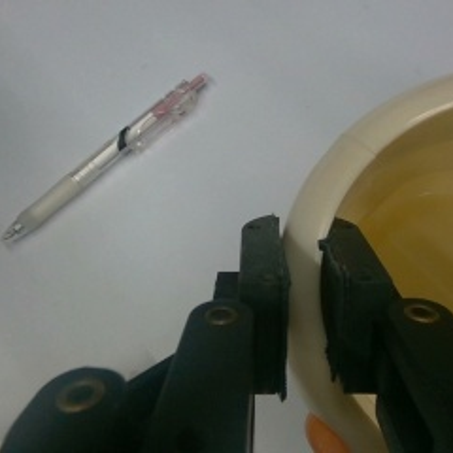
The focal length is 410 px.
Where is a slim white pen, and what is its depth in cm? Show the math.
Location: (134, 136)
Edge pixels: (4, 241), (207, 80)
Apparent span = √((207 − 4)² + (241 − 80)²) = 259 px
Real span ≈ 15.0 cm
Distance from the camera = focal length × real span / apparent span = 410 × 15.0 / 259 = 23.7 cm
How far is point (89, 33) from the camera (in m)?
0.27
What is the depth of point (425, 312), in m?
0.07
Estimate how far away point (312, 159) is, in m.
0.22
